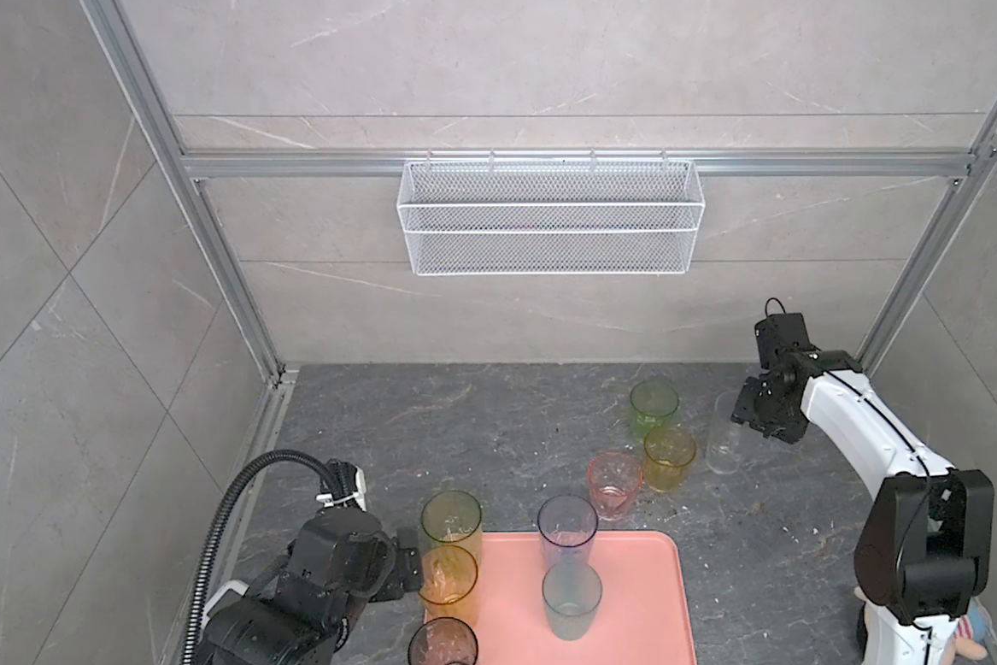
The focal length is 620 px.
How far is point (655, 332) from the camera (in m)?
1.229
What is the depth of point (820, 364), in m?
0.716
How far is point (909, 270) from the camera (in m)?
1.096
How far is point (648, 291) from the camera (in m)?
1.142
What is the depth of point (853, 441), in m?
0.637
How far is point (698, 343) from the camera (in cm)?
122.4
